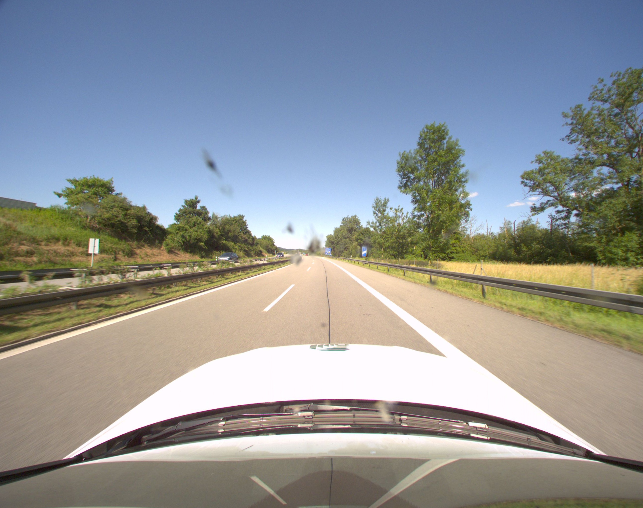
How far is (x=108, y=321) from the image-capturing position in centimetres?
586

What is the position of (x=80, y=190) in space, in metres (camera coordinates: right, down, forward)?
(-31.77, -7.93, 31.13)

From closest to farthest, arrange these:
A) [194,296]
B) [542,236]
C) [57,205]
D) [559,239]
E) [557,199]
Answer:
[194,296]
[57,205]
[557,199]
[559,239]
[542,236]

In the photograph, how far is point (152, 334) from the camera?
4814mm

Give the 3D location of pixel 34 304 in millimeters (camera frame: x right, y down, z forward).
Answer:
(-6033, 1072, 4978)

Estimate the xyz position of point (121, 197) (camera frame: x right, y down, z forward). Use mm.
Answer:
(-28827, -7663, 33922)

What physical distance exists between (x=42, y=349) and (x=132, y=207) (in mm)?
38843

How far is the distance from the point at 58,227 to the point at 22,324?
96.8 ft

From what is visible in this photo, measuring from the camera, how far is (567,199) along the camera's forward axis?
33.4 metres

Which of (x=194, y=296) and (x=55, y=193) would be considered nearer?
(x=194, y=296)

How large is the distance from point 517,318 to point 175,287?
11.5 metres

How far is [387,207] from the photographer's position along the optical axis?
4638 centimetres

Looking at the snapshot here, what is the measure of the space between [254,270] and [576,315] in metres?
19.2

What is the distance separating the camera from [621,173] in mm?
28630

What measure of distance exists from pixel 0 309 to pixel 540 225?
77911 millimetres

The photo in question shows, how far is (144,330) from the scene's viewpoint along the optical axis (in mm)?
5052

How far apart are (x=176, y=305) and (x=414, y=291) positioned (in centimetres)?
827

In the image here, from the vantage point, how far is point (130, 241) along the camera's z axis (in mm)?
32138

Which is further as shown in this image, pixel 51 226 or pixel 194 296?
pixel 51 226

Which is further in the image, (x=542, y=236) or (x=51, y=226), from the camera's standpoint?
(x=542, y=236)

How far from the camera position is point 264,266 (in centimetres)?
2599

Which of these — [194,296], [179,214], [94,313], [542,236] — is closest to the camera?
[94,313]

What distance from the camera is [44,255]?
1941 centimetres
